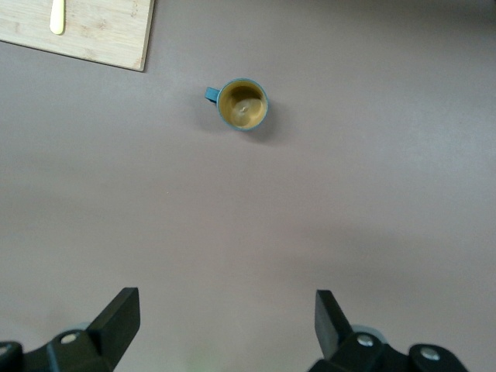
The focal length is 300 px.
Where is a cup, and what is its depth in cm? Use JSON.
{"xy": [242, 102], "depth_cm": 54.9}
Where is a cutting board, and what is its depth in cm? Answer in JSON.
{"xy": [107, 31], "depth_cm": 54.3}
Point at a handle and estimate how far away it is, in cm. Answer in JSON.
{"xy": [57, 18], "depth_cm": 53.6}
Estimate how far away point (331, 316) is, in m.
0.12
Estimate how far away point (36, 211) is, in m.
0.61
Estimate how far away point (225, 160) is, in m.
0.58
